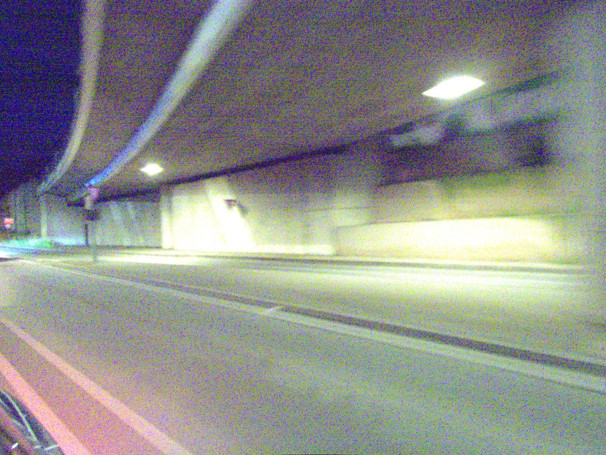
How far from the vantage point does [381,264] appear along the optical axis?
47.5 ft

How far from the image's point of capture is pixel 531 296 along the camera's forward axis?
6.32m

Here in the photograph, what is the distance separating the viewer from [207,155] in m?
18.4

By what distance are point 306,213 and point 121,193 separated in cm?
2111

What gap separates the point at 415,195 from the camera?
53.2ft

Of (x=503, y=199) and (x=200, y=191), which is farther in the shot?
(x=200, y=191)

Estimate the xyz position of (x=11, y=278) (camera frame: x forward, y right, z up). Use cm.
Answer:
(1374, -1020, -173)

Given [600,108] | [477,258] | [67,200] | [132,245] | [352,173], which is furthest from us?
[67,200]

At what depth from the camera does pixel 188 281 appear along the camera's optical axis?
10.4 m

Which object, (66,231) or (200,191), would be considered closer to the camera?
(200,191)

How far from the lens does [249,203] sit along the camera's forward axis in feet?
71.5

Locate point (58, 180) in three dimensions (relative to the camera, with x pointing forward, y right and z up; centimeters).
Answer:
(3168, -1983, 372)

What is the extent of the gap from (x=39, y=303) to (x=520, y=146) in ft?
52.8

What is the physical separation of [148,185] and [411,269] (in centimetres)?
2235

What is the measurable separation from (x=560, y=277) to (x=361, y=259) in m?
7.62

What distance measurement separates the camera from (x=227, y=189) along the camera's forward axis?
75.3 ft

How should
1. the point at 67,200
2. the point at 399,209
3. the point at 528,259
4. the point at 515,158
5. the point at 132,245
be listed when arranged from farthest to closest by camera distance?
the point at 67,200
the point at 132,245
the point at 399,209
the point at 515,158
the point at 528,259

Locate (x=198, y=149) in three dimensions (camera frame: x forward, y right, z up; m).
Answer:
(16.99, -4.62, 3.35)

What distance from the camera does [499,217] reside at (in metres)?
13.5

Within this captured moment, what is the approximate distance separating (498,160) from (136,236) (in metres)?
28.8

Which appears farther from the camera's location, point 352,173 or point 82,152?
point 82,152

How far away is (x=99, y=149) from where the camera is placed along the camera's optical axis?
67.0 ft

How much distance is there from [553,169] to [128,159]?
60.0ft
